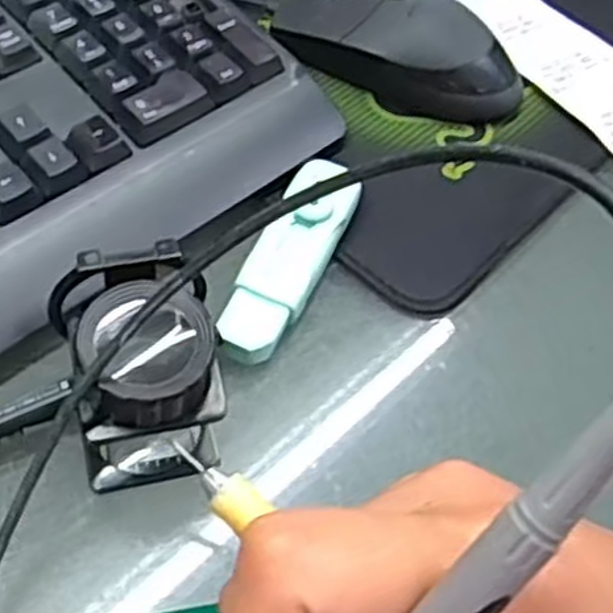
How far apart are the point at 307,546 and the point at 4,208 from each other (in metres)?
0.18

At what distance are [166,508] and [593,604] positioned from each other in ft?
0.45

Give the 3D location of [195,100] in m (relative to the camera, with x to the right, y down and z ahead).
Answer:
(-0.043, -0.079, 0.336)

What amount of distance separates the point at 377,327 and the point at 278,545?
0.550 feet

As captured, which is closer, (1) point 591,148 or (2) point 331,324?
(2) point 331,324

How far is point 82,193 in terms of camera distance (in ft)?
1.01

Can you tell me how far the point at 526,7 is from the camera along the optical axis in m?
0.44

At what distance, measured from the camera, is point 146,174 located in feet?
1.05

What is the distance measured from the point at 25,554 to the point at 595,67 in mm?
321

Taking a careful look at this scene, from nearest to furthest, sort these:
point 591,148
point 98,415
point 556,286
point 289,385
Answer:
point 98,415 < point 289,385 < point 556,286 < point 591,148

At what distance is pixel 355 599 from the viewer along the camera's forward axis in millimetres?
159

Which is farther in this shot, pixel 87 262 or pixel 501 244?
pixel 501 244

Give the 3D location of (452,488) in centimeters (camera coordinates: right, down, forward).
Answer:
(2.9, 3.6, 18.5)

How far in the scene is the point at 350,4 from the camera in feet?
1.25

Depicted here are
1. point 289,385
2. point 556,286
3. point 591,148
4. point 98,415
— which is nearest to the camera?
point 98,415

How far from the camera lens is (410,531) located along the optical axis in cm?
16.6

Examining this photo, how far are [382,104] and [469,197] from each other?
62 mm

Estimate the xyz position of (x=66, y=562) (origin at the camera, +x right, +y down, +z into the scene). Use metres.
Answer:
(-0.069, 0.073, 0.261)

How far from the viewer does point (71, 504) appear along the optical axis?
270 mm

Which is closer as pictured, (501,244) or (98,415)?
(98,415)

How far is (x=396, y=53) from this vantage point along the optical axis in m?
0.37

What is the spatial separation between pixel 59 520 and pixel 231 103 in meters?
0.17

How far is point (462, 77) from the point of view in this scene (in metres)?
0.37
